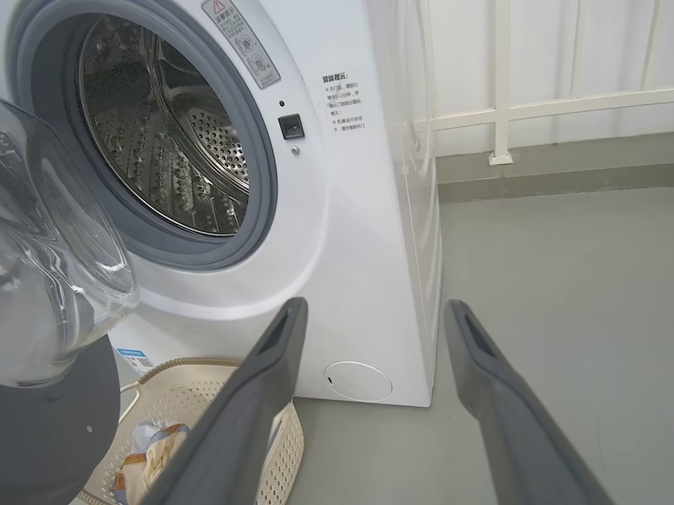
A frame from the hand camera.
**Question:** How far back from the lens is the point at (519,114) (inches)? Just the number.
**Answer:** 37

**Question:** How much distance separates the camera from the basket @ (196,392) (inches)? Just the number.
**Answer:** 24

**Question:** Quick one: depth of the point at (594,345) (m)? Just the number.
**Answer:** 0.54

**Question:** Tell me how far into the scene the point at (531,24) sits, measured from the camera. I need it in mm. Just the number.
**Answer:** 844

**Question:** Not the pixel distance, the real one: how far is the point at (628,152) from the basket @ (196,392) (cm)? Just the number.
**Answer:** 126

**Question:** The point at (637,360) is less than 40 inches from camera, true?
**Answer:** yes

